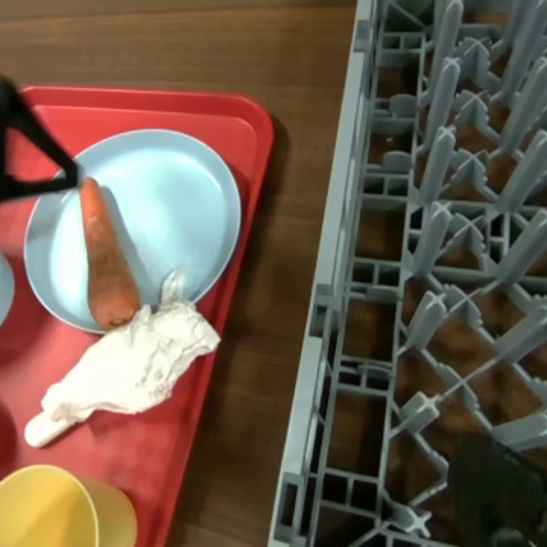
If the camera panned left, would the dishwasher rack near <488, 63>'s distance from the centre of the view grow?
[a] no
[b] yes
[b]

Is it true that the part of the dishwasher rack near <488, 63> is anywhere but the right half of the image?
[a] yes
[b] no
[b]

